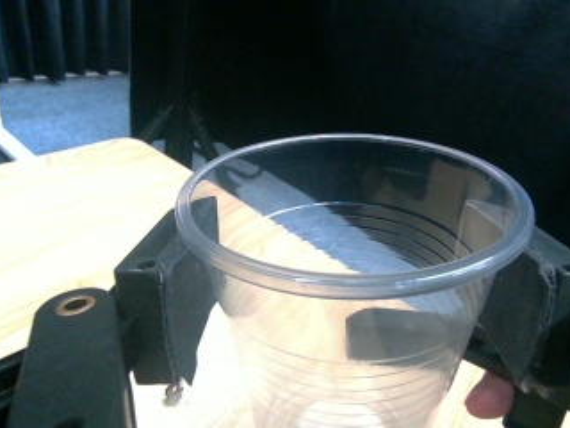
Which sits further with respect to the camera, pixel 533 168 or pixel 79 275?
pixel 533 168

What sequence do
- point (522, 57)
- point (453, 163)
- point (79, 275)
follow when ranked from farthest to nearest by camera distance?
point (522, 57) → point (79, 275) → point (453, 163)

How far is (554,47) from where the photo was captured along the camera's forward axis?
820 millimetres

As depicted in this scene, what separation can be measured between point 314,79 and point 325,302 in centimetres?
122.4

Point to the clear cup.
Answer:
[353, 286]

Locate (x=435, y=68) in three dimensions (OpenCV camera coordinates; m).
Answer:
(0.392, -0.378, 0.985)

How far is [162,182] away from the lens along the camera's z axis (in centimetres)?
43.3

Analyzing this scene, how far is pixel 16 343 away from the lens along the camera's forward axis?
9.79 inches

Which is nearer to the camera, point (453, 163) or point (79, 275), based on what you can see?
point (453, 163)

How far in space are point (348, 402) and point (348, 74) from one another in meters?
1.159

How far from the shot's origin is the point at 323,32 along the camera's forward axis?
44.70 inches

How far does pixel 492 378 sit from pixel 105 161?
43.0cm

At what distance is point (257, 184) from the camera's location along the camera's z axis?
0.374 feet

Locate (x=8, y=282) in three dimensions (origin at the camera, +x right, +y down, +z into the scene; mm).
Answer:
(-198, 49, 284)

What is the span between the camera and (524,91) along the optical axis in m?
0.879

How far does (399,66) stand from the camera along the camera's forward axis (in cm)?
103.8

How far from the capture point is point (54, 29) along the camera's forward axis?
1.903 m

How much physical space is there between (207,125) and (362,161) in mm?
1511
